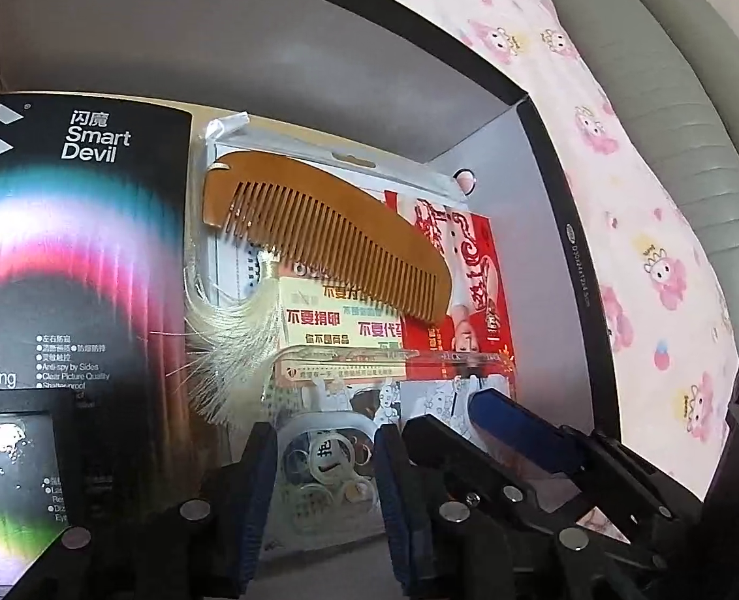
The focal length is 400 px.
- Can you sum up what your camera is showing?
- My dark gripper is over an open, black-edged box of packaged goods and small items, with pink patterned fabric beside it.
- in the picture how much farther away the surface at (518, 227) is than the surface at (267, 81)
- about 0.055 m
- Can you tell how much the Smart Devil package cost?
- No, I can't tell its price.
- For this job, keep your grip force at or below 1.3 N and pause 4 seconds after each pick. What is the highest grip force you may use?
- I may use at most 1.3 N of grip force.
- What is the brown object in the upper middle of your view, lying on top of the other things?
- A comb.
- How far from the camera would you say the surface at (298, 201) is?
- about 0.159 m
- delta depth the box near (259, 44) vs the Smart Devil pack near (51, 248)?
- about 0.062 m
- What is the distance between the box near (259, 44) and the Smart Devil pack near (51, 248), measured point to point?
- about 0.132 m
